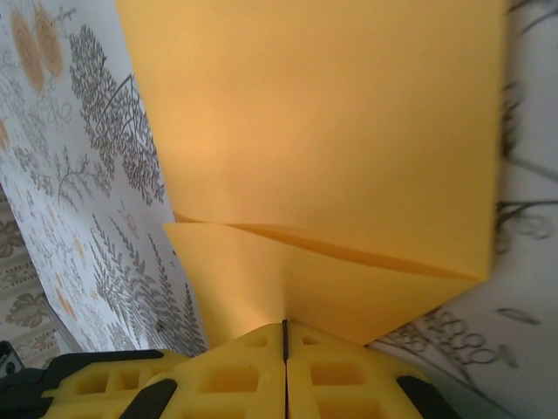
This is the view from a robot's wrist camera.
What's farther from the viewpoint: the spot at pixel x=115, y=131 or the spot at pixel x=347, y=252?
the spot at pixel x=115, y=131

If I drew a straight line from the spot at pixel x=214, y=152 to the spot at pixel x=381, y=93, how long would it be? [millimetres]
49 mm

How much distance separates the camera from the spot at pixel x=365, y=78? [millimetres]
54 mm

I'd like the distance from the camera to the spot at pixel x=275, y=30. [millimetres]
64 mm

